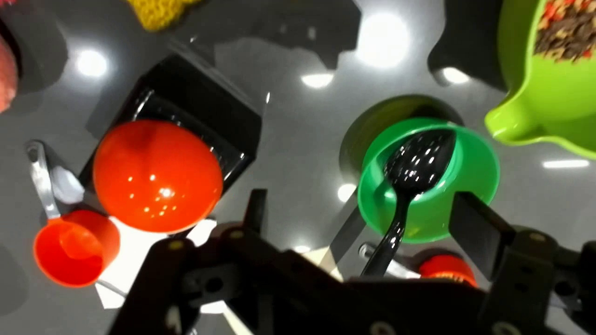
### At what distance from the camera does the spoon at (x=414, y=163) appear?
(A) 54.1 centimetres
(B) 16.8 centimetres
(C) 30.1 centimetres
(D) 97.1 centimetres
(C)

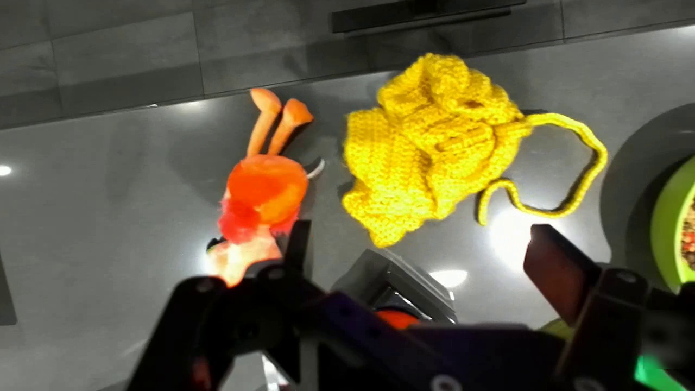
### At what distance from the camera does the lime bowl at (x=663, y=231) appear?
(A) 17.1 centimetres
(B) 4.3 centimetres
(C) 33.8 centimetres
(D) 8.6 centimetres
(C)

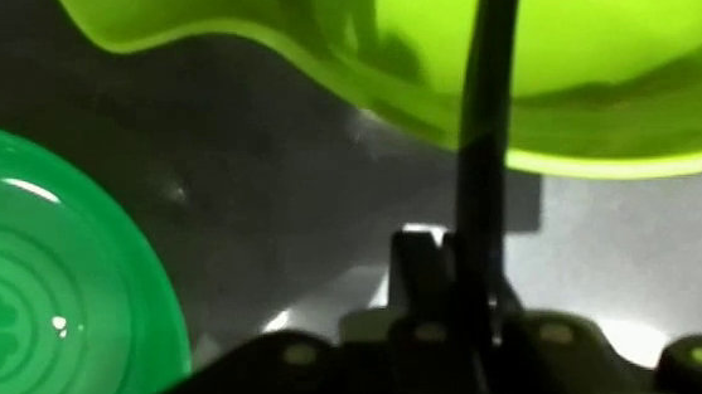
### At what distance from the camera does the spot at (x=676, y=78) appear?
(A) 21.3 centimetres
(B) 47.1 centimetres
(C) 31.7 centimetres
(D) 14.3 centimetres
(A)

